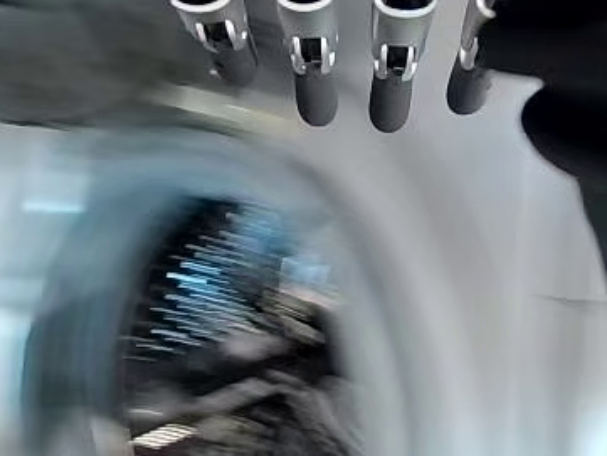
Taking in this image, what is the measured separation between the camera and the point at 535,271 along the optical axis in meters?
0.20

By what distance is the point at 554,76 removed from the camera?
5.6cm

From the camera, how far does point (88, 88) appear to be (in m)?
0.27

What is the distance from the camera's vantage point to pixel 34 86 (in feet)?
0.94

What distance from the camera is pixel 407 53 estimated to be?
14.6cm

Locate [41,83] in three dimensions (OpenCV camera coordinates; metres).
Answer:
(-0.129, -0.072, 0.282)

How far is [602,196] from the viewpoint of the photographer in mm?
62

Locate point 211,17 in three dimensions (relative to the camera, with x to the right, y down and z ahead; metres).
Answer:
(-0.023, -0.053, 0.136)

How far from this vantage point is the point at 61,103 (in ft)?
0.95

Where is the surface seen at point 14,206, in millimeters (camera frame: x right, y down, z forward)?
(-197, -15, 396)

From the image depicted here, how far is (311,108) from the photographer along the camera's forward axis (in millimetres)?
184

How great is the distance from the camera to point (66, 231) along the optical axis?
1.278 feet

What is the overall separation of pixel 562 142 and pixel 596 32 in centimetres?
1.5

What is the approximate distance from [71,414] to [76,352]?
4.7 centimetres
